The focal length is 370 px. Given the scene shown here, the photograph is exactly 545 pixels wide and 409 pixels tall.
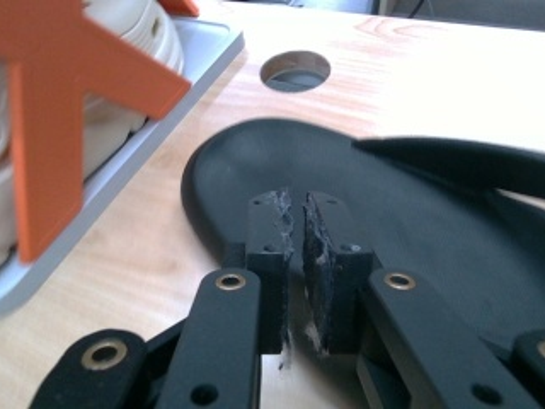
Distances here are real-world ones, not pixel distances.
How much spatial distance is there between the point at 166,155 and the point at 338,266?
173 millimetres

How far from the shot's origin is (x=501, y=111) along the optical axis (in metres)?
0.217

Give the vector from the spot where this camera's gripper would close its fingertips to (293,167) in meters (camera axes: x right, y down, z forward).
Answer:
(0.005, -0.026, 0.084)

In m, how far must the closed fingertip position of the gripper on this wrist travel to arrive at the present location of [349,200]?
0.077

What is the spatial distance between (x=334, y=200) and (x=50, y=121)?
13.3 centimetres

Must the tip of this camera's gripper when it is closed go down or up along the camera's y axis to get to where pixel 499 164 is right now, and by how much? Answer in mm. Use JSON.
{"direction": "up", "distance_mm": 25}

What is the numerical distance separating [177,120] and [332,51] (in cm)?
12.4

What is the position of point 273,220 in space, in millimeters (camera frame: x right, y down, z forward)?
(0, 4, 91)

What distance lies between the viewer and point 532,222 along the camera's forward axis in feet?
0.552

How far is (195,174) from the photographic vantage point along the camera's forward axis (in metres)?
0.193

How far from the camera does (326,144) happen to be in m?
0.206

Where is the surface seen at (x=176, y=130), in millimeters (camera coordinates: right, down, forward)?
(-62, -48, 237)

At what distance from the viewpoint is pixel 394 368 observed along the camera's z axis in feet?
0.225

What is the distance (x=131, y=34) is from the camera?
20.4 cm

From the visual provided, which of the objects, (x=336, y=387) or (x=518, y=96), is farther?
(x=518, y=96)

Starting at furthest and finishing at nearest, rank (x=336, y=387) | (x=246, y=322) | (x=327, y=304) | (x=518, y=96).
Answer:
(x=518, y=96) > (x=336, y=387) > (x=327, y=304) > (x=246, y=322)

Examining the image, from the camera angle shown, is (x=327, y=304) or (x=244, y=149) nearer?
(x=327, y=304)

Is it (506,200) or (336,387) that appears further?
(506,200)

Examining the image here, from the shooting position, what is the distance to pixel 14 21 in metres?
0.134

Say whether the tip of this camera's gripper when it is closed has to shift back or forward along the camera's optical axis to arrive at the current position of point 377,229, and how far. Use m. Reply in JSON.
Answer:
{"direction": "forward", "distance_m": 0.060}

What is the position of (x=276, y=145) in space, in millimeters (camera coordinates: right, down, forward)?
(2, -33, 205)

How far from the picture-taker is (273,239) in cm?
8.3

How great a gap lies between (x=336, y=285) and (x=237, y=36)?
248mm

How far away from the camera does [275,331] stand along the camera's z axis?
8.1cm

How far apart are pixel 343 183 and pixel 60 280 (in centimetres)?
15.0

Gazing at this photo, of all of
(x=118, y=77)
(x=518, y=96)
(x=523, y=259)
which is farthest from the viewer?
(x=518, y=96)

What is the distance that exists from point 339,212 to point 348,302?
0.024 metres
